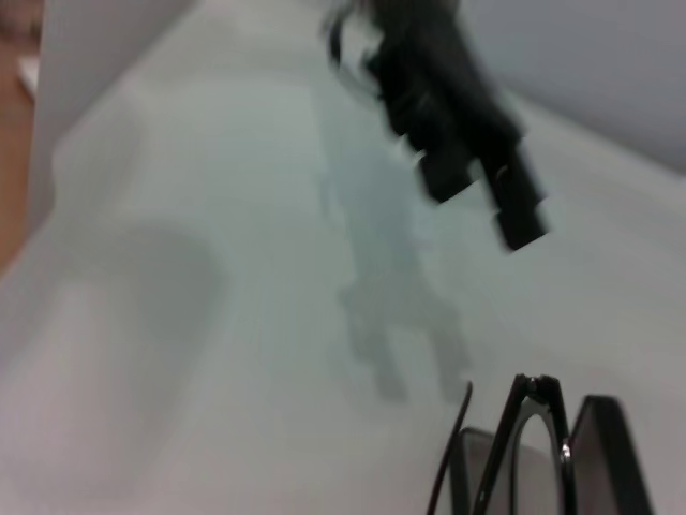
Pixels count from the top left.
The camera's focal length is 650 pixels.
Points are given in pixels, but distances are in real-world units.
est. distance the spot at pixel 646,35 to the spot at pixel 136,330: 22.1in
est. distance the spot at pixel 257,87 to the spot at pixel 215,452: 13.3in
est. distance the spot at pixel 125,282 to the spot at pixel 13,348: 3.2in
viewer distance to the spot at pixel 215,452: 15.7in
